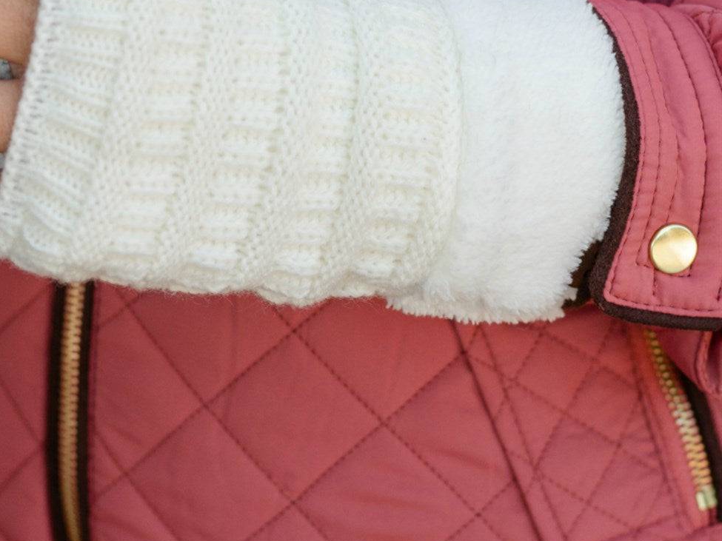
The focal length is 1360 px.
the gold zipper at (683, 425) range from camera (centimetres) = 32
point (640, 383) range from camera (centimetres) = 33
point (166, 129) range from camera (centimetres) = 27
